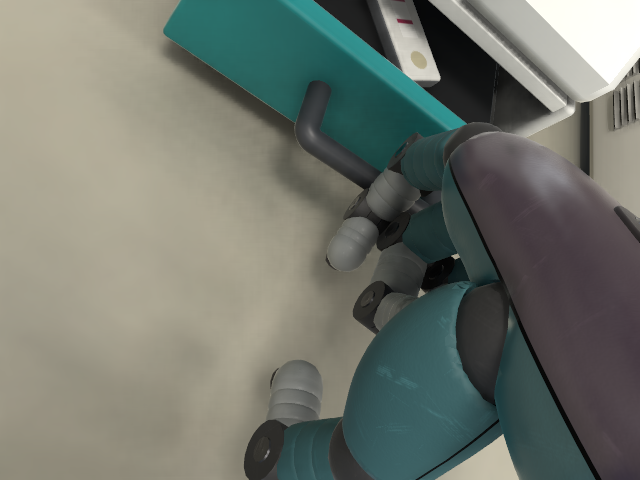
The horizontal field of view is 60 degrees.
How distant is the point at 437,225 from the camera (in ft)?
0.551

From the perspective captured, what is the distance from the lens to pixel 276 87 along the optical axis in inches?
8.08

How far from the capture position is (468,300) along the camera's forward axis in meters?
0.100

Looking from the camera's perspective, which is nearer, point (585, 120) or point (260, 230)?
point (260, 230)

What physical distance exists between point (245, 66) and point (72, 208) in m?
0.078

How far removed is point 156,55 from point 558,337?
17.9cm

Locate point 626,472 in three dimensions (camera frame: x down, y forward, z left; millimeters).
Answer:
(28, 67, -37)

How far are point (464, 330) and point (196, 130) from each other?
0.474 feet

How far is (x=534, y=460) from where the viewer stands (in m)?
0.079

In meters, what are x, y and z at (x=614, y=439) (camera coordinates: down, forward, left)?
(0.025, 0.070, -0.037)

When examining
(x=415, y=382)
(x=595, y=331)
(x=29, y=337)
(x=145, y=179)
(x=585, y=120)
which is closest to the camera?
(x=595, y=331)

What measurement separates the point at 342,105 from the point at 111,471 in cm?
14.3

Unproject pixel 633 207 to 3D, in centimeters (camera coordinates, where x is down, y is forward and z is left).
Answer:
(-1.9, 32.1, -18.2)

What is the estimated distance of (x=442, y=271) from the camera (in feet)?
0.606

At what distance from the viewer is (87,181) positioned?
179 mm

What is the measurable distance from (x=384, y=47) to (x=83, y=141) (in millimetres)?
133

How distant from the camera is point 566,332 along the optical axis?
3.20 inches

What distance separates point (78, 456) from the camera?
0.155 metres

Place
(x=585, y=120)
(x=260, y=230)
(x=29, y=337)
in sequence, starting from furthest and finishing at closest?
(x=585, y=120), (x=260, y=230), (x=29, y=337)

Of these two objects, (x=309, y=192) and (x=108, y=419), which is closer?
(x=108, y=419)

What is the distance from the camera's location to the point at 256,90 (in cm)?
20.9

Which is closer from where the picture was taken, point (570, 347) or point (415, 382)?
point (570, 347)
